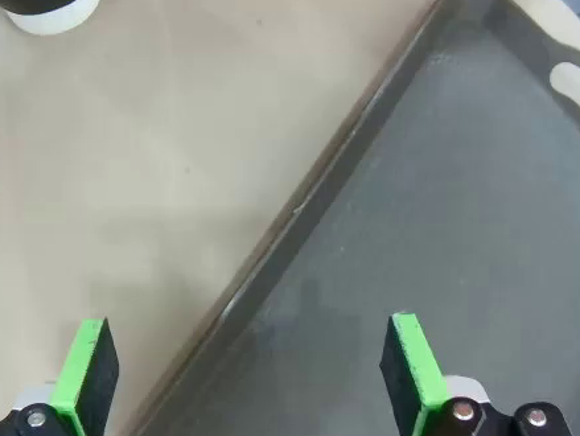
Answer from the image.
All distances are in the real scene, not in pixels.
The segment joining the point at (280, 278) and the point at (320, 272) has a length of 0.02m.
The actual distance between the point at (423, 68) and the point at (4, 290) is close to 0.28m.
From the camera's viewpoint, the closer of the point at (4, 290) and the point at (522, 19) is the point at (4, 290).
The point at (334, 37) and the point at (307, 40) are 0.02m apart.
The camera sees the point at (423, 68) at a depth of 0.28m.
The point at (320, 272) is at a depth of 0.26m.
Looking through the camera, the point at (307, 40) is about 0.27m away.
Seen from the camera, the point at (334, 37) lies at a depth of 0.27m.
